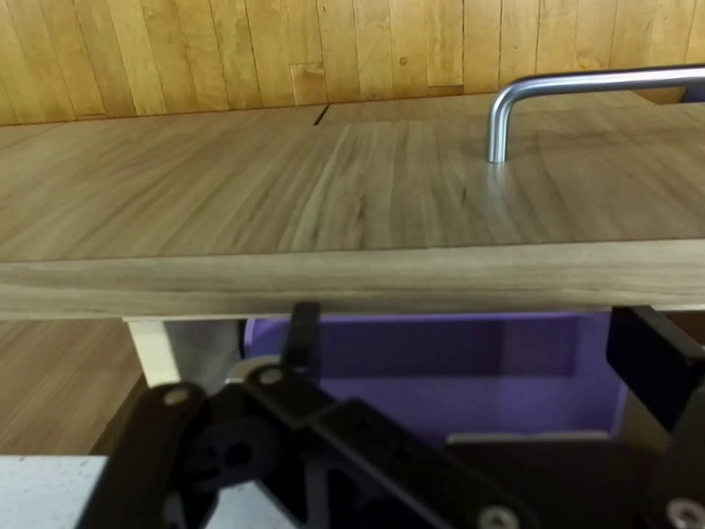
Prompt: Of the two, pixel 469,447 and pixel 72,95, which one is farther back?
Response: Pixel 72,95

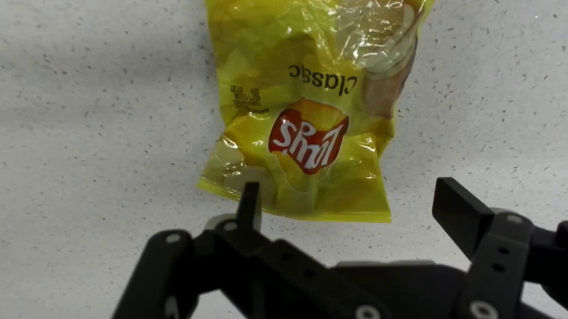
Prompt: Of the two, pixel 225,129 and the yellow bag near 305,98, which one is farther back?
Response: Pixel 225,129

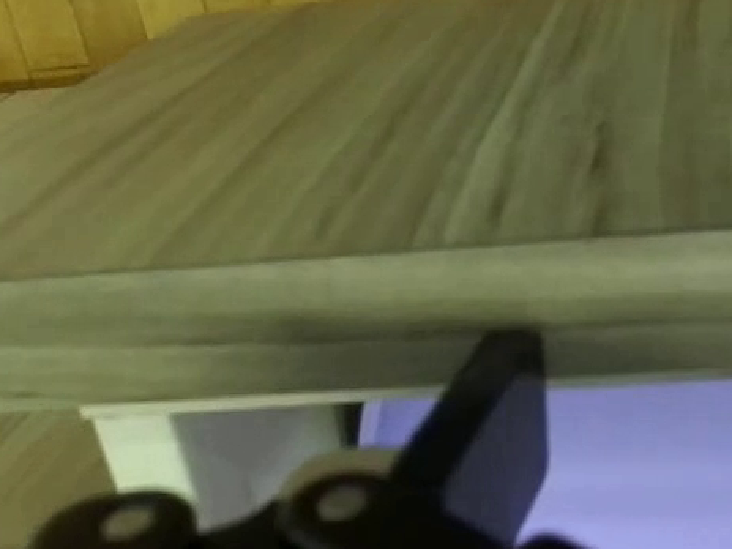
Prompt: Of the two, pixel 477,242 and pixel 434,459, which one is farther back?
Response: Pixel 477,242

